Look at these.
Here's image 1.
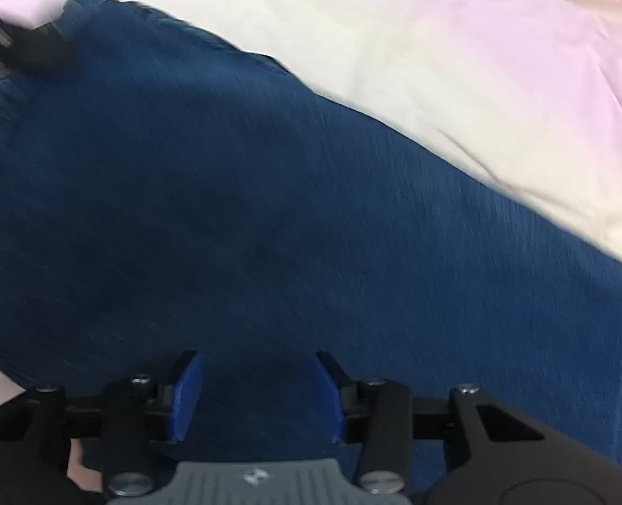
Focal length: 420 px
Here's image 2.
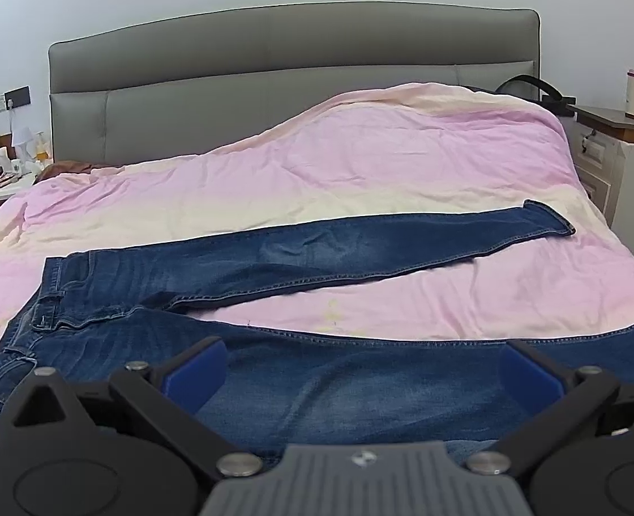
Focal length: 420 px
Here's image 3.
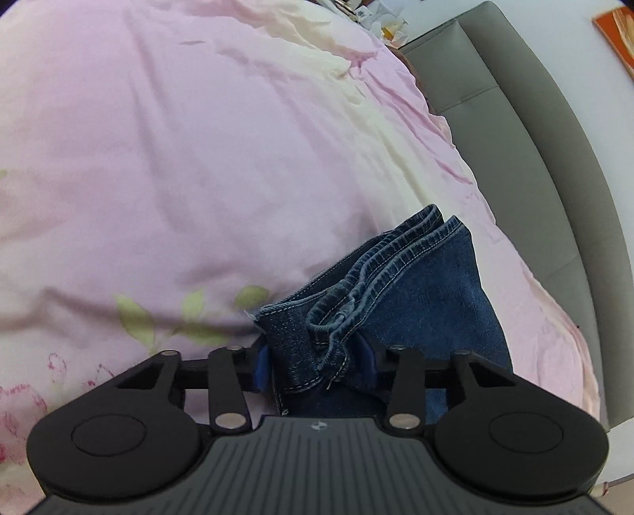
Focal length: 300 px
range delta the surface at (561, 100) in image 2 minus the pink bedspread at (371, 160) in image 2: 20 cm
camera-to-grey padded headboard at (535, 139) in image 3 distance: 75 cm
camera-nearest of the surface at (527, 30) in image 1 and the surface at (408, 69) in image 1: the surface at (408, 69) in image 1
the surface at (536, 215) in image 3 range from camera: 78 cm
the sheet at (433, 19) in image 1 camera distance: 41 cm
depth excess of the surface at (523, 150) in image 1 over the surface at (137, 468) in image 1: 28 cm
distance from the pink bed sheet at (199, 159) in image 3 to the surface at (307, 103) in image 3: 16 cm
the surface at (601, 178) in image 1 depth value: 34 cm
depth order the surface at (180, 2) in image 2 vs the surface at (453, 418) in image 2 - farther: the surface at (180, 2) in image 2
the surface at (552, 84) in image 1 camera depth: 40 cm
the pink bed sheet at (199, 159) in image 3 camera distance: 16 cm
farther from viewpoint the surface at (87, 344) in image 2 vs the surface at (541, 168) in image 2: the surface at (541, 168) in image 2
